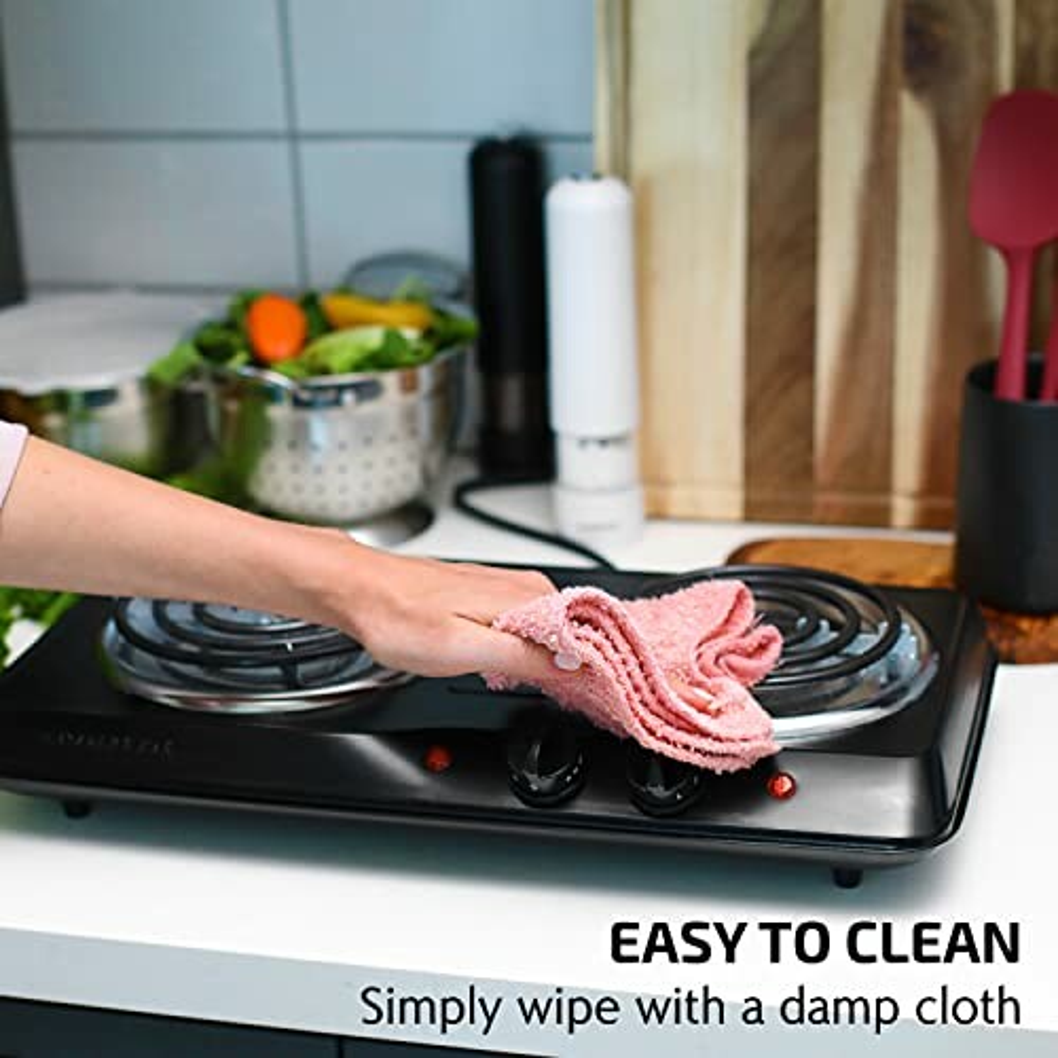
Q: Distance between the white salt grinder at (593, 358) and the stainless steel pot at (343, 443) please
A: Best guess: 0.16 m.
Q: Tell me how far into the scene the pink microfiber cloth sits, measured from the camera.
A: 1.46 m, roughly.
Q: From the camera, how far is the stainless steel pot at (343, 443)?
A: Depth: 1.83 m.
Q: Find the distance between the white salt grinder at (593, 358) and the camera.
A: Looks like 1.81 m.
Q: Estimate the camera's range to the black pepper grinder at (513, 307).
A: Maybe 1.93 m.
Q: How far is the surface at (775, 259) from where the picture was taken?
A: Close to 1.84 m.
Q: Between the surface at (748, 743) and the surface at (1052, 650), which is at greater depth?
A: That would be the surface at (1052, 650).
Q: Estimate the distance from the camera to the surface at (889, 697).
A: The camera is 1.50 m from the surface at (889, 697).
